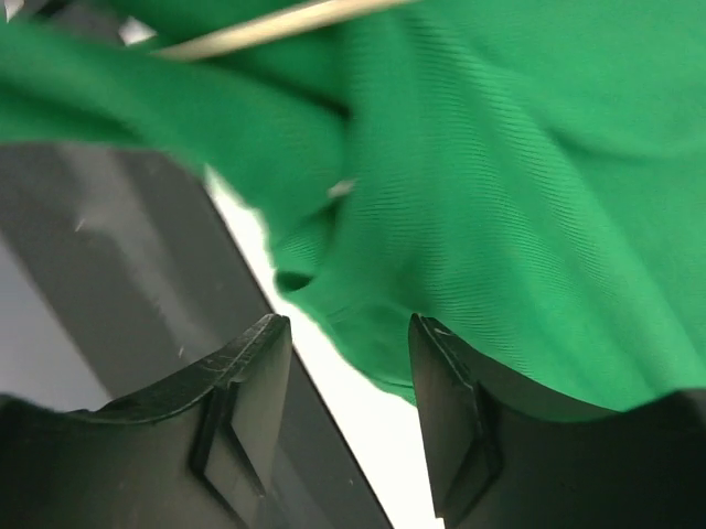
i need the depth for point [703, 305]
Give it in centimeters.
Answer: 18.7 centimeters
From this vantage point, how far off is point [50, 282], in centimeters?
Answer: 25.9 centimeters
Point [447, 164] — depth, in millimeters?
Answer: 167 millimeters
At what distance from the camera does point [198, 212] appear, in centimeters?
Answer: 22.4 centimeters
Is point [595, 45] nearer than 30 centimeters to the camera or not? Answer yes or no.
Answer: yes
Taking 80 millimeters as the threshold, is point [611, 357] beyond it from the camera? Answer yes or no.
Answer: yes
